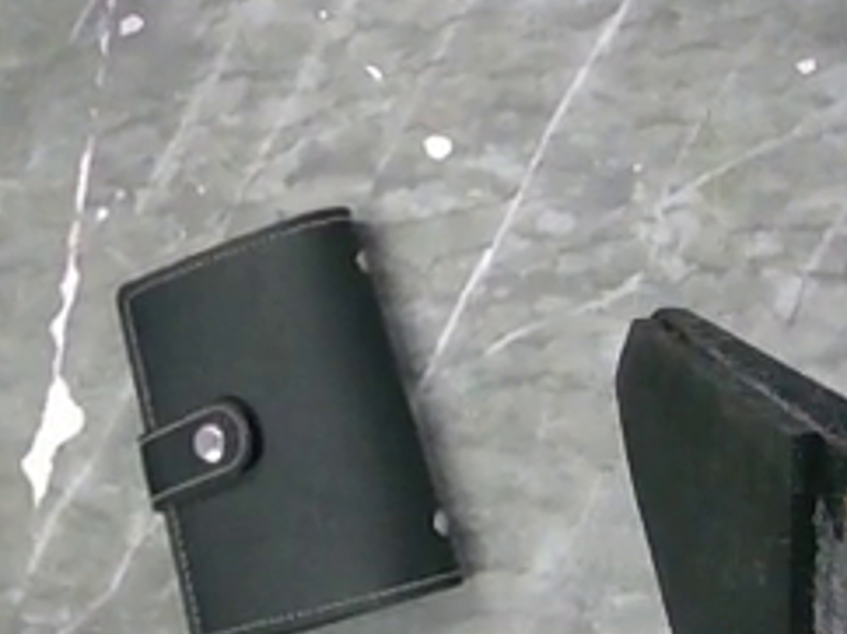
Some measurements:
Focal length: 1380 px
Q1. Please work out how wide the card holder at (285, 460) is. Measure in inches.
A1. 3.0in.

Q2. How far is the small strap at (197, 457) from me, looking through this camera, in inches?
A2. 14.9in.

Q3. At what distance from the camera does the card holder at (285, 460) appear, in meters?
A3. 0.369m.

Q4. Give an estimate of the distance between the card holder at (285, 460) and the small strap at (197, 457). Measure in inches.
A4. 1.0in.

